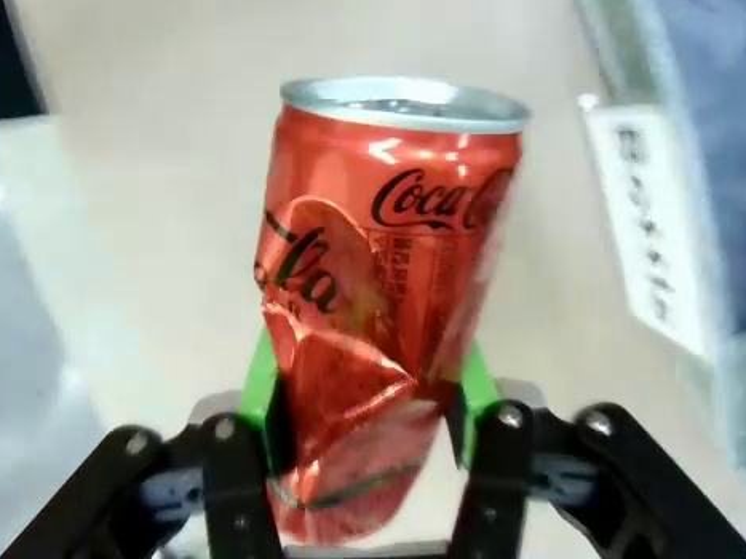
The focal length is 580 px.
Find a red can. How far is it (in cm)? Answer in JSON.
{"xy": [390, 176], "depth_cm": 9.5}
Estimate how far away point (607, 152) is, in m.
0.237
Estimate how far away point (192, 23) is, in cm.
30.1
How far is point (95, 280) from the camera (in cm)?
36.9
